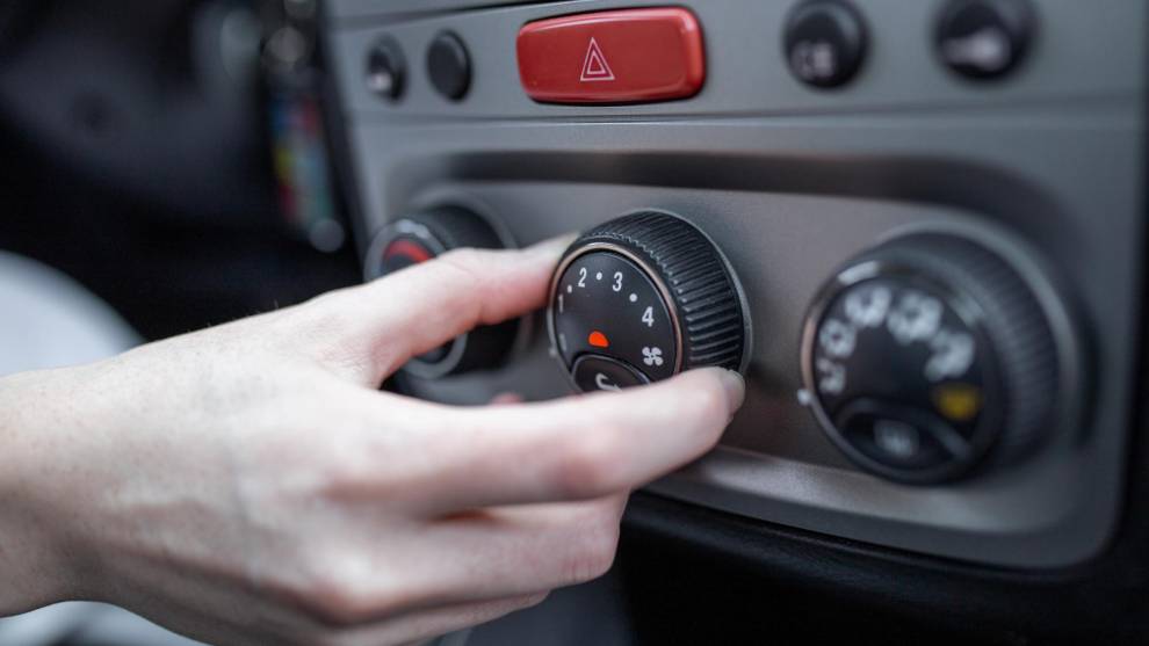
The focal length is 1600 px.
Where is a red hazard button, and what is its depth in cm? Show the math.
Location: (613, 57)
Edges: (520, 62), (701, 52)
Size in pixels = √((701 − 520)² + (62 − 52)²) = 181 px
Actual size ≈ 4.3 cm
Distance = focal length × actual size ÷ size in pixels = 1600 × 4.3 ÷ 181 = 38.0 cm
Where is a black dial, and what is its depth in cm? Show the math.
Location: (930, 358)
Edges: (804, 338), (1057, 382)
Size in pixels = √((1057 − 804)² + (382 − 338)²) = 257 px
Actual size ≈ 5.2 cm
Distance = focal length × actual size ÷ size in pixels = 1600 × 5.2 ÷ 257 = 32.4 cm
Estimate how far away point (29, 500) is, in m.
0.395
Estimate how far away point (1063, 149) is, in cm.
32.0
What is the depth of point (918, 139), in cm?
33.7
